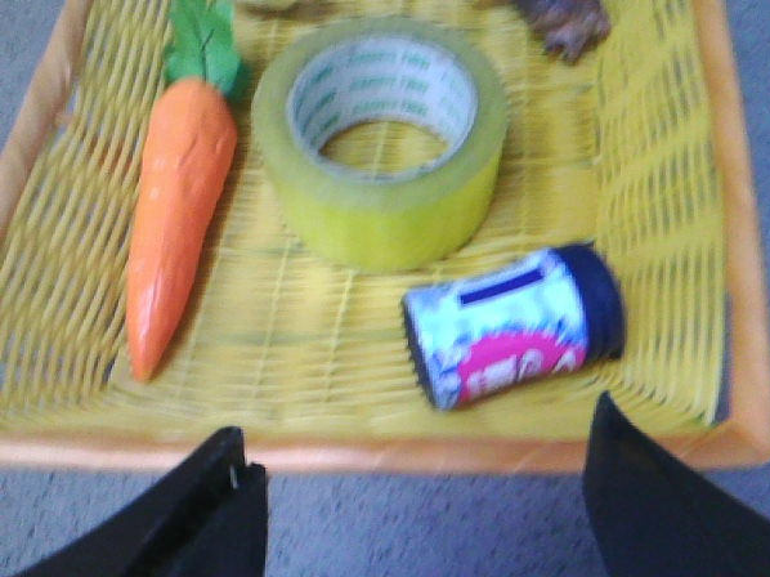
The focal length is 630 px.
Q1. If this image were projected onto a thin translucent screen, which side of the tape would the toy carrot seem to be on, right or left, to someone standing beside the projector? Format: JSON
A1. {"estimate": "left"}

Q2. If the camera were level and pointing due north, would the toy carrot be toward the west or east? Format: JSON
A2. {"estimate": "west"}

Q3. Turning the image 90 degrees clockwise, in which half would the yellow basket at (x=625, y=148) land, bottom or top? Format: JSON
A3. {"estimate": "bottom"}

